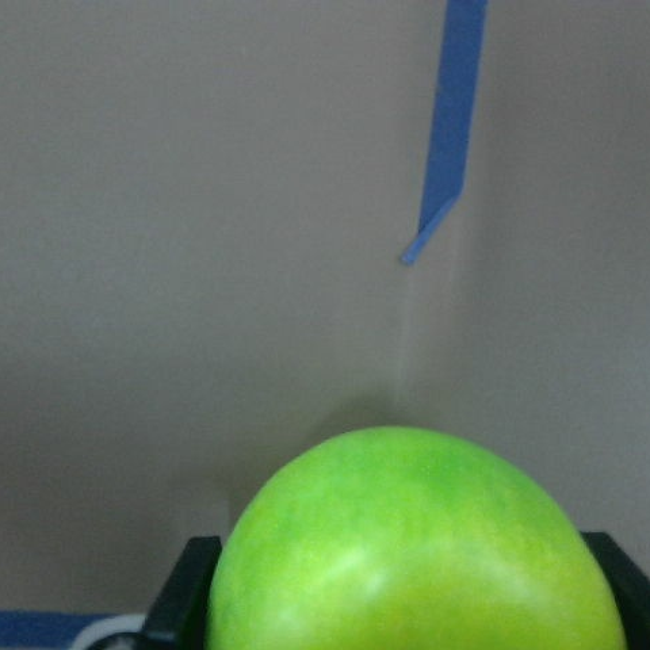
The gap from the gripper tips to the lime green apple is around 58 millimetres.
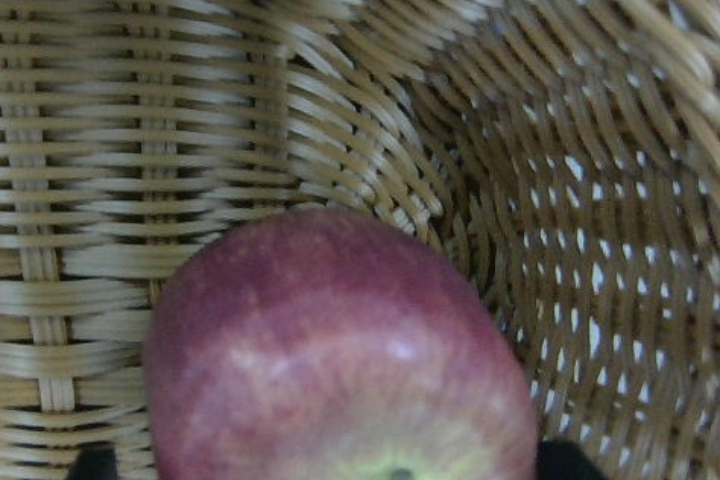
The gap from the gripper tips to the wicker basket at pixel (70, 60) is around 111 millimetres.
